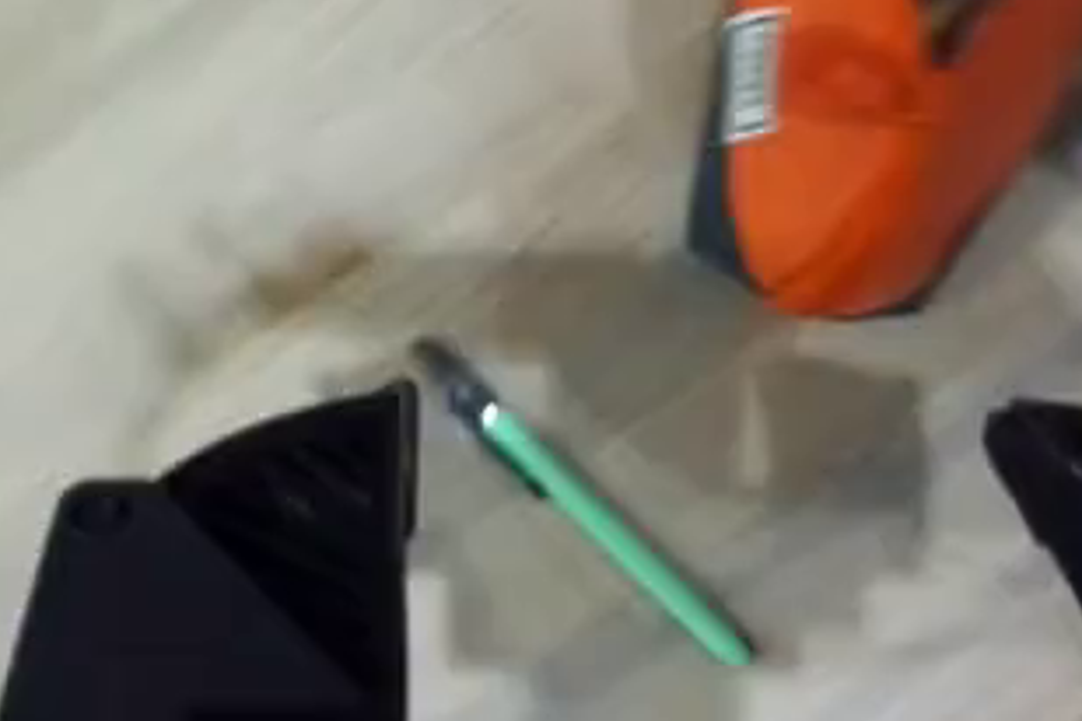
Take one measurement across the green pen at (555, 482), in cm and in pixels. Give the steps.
Real size ≈ 14.3 cm
Opposite edges: (415, 344), (739, 663)
Size in the image = √((739 - 415)² + (663 - 344)²) = 455 px
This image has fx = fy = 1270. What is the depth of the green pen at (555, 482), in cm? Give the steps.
Distance from the camera = focal length · real size / size in the image = 1270 · 14.3 / 455 = 39.9 cm
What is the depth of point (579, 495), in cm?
40.0
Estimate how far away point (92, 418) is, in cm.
41.7
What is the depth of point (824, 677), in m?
0.405
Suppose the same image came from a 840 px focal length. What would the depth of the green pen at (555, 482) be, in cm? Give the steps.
Distance from the camera = focal length · real size / size in the image = 840 · 14.3 / 455 = 26.4 cm
